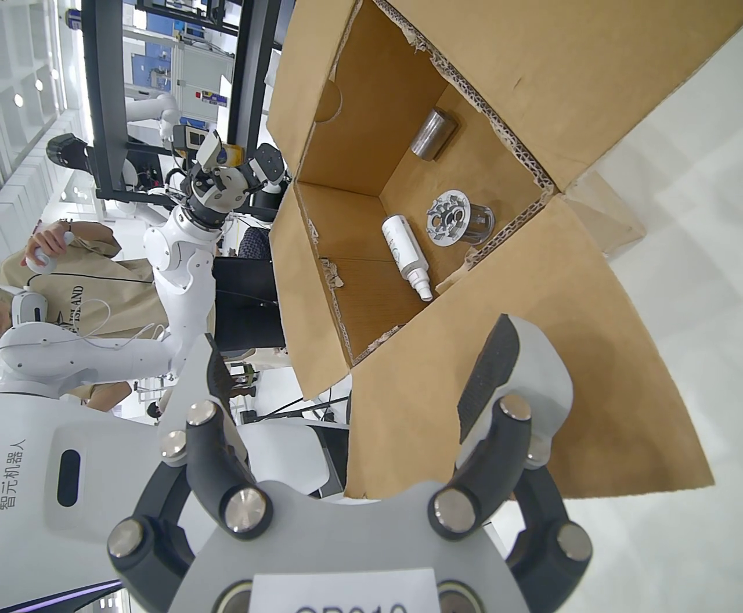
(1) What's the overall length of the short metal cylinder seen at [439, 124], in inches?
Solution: Around 2.2 in long.
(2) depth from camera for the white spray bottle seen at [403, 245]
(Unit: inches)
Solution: Its depth is about 13.7 in.
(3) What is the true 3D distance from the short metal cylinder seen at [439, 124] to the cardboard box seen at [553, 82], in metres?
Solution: Close to 0.218 m.
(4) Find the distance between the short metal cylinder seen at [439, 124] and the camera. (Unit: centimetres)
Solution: Around 31.1 cm.
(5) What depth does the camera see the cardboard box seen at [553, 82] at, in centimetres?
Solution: About 12.0 cm.
